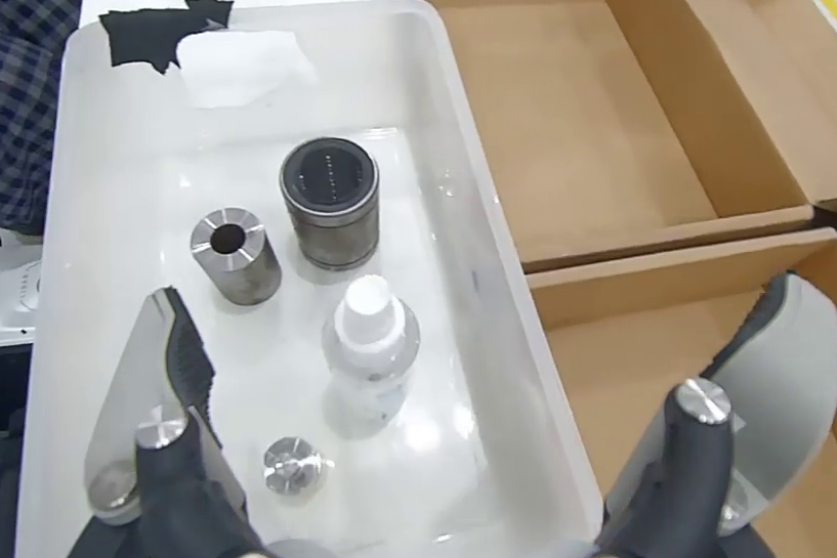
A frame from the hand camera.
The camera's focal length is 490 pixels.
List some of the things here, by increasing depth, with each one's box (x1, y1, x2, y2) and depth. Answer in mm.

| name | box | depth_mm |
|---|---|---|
| small metal cylinder | [263, 436, 325, 498] | 218 |
| small metal cylinder | [281, 137, 379, 270] | 263 |
| small metal cylinder | [191, 207, 282, 305] | 270 |

